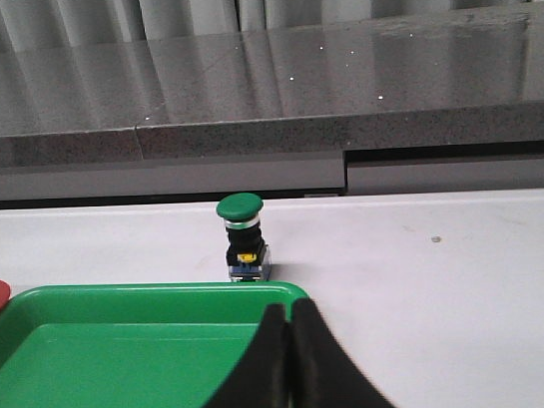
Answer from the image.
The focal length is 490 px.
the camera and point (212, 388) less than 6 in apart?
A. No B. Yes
A
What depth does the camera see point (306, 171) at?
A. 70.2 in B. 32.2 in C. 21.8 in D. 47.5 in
C
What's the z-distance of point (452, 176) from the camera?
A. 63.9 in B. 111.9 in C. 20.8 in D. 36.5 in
C
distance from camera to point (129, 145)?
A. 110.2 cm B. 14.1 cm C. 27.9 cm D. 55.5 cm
D
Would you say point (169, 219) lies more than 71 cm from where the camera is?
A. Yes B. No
B
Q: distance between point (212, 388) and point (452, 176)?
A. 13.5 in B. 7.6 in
A
